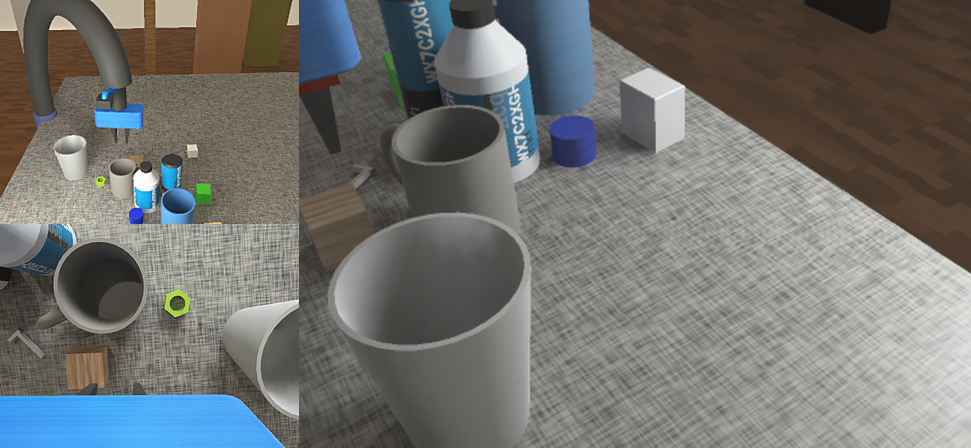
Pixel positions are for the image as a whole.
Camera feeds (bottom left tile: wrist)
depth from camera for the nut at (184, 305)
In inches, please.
10.0

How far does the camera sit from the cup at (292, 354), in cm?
24.8

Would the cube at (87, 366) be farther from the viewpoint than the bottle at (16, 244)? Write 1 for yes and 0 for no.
1

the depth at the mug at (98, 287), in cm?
25.5

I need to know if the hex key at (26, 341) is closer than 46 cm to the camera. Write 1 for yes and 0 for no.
1

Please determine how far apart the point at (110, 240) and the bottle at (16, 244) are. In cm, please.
6.4

